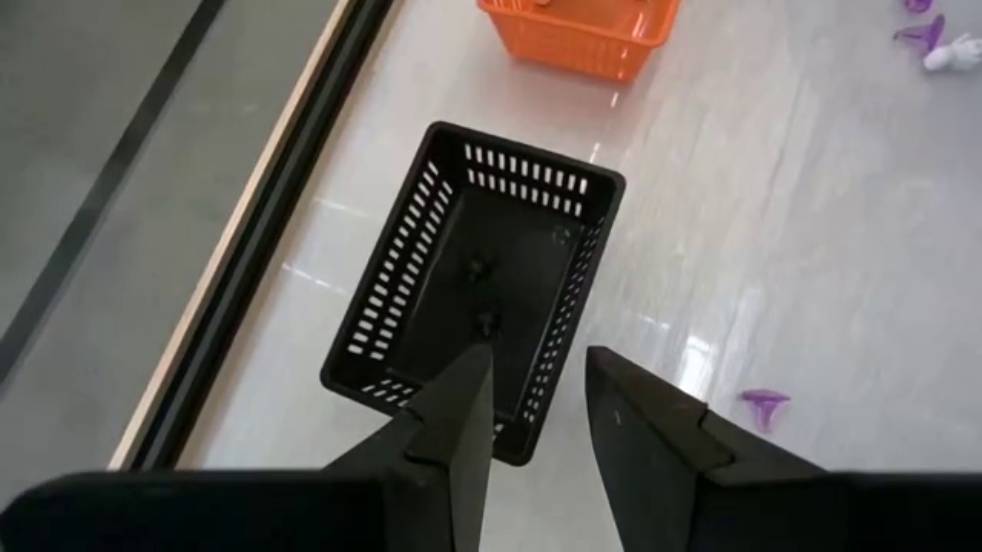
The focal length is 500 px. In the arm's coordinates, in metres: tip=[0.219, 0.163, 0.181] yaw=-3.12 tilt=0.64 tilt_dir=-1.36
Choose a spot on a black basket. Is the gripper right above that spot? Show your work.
Black basket: at (488, 247)
Where the gripper would land: (559, 403)
Offset right in the image ≈ -0.040 m
Offset up in the image ≈ 0.094 m
Image right, in the arm's axes = (cos(yaw), sin(yaw)) = (cos(-3.12), sin(-3.12)) = (-1.000, -0.022)
Image up, in the arm's axes = (-sin(yaw), cos(yaw)) = (0.022, -1.000)
Move = offset right * image right + offset up * image up = -0.040 * (-1.000, -0.022) + 0.094 * (0.022, -1.000) = (0.042, -0.093) m
New position = tip + move = (0.219, 0.163) + (0.042, -0.093) = (0.261, 0.070) m
Length of the move = sqrt(0.042^2 + (-0.093)^2) = 0.102 m
Lined up (within 0.02 m)? 0.102 >= 0.02, so no
